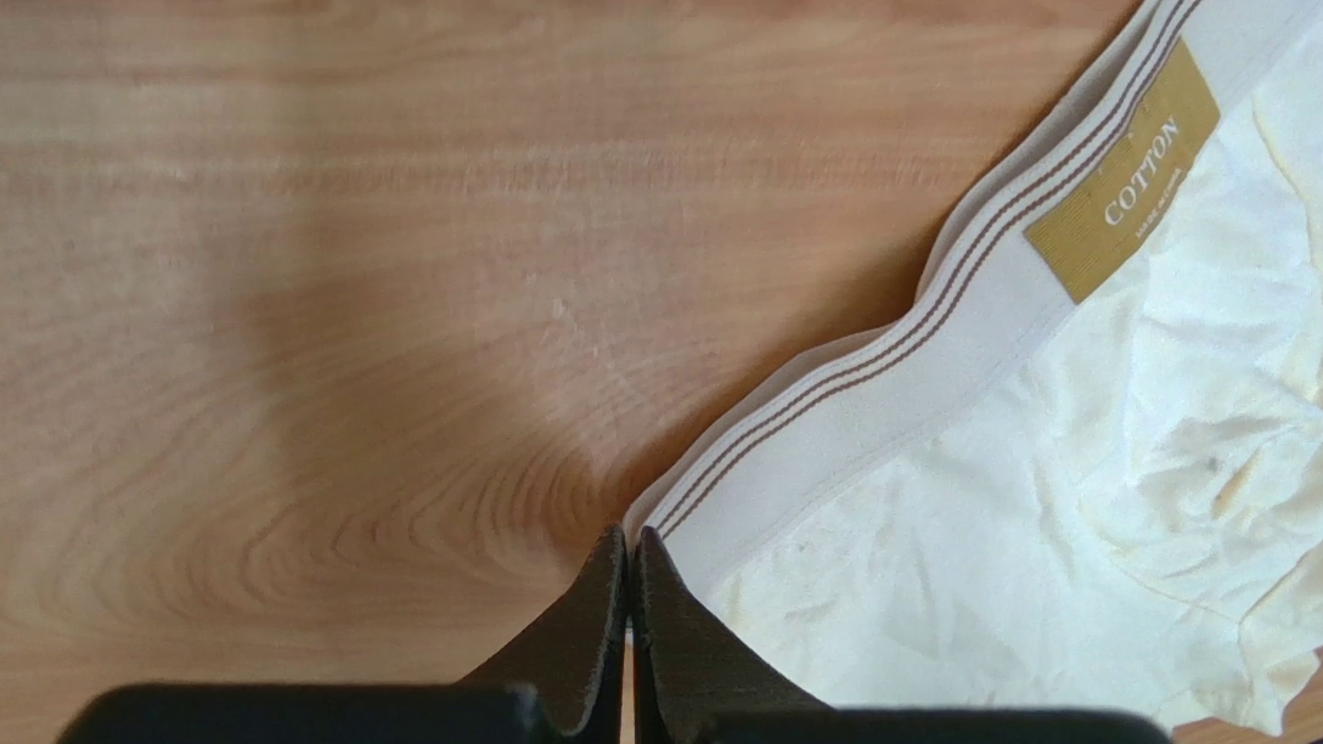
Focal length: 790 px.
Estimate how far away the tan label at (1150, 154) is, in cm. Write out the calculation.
Physical span ≈ 5.6 cm
Opposite edges: (1055, 273), (1206, 86)
Span in pixels = sqrt((1206 - 1055)^2 + (273 - 86)^2) = 240 px
Depth = focal length * physical span / span in pixels = 790 * 5.6 / 240 = 18.4 cm
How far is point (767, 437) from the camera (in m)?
0.163
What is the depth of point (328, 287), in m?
0.129
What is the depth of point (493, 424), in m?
0.148
